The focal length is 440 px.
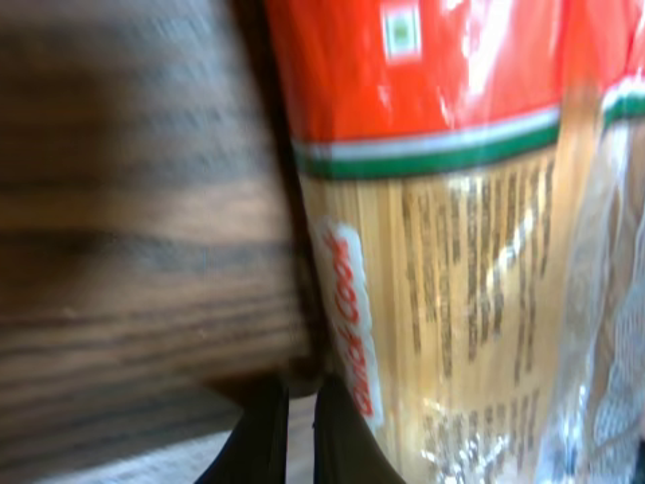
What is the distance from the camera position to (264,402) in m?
0.077

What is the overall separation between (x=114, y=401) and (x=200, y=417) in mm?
18

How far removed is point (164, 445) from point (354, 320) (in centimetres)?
4.4

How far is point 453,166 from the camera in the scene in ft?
0.226

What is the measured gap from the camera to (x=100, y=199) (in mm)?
64

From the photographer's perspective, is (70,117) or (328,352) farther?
(328,352)

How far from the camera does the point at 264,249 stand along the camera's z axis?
81mm

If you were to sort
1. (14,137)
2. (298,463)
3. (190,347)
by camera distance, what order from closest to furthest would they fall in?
(14,137) < (190,347) < (298,463)

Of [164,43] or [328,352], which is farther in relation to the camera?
[328,352]

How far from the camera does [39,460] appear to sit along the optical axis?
0.071m

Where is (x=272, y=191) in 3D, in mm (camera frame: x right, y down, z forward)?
(-9, -9, 78)

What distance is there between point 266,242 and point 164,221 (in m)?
0.019

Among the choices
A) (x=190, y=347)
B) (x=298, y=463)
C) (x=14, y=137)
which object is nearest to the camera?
(x=14, y=137)

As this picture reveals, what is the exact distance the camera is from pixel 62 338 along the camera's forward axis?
67 mm

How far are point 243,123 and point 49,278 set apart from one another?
0.129ft

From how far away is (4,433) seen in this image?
0.067m

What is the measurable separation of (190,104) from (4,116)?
0.083 feet

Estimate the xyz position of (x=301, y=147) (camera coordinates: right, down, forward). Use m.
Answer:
(-0.003, -0.015, 0.070)

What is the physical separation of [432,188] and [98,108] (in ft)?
0.167

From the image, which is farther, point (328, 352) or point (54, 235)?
point (328, 352)

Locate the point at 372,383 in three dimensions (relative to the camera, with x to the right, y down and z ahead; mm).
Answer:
(10, 28, 87)

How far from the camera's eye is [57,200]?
0.200 ft

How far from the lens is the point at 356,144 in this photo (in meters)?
0.064
